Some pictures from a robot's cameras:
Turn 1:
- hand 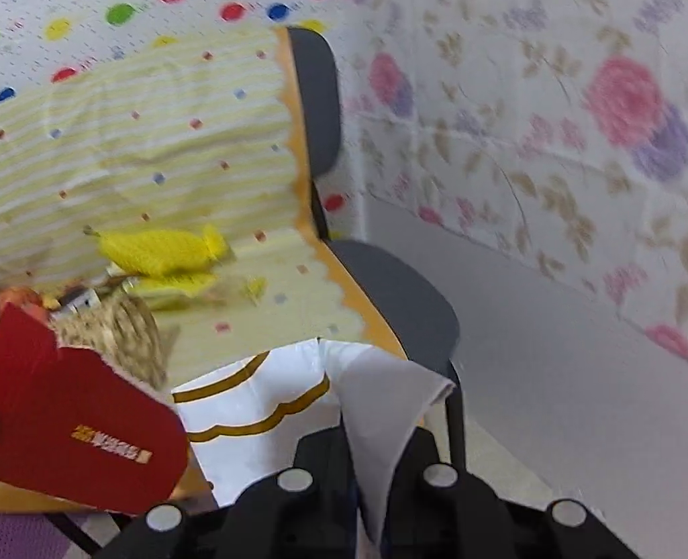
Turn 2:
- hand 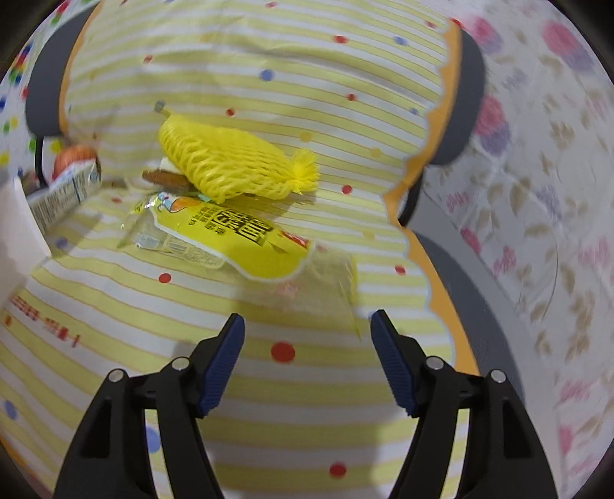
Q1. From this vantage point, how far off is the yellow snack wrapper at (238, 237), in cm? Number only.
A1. 14.2

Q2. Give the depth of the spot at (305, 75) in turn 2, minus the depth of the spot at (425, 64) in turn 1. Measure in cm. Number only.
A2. -44.1

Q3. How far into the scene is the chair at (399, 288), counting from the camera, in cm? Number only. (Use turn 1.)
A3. 45.9

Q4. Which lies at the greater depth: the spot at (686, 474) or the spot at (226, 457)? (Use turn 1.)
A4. spot at (686, 474)

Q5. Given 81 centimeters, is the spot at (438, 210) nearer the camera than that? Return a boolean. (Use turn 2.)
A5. True

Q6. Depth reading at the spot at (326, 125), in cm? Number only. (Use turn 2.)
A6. 24.9

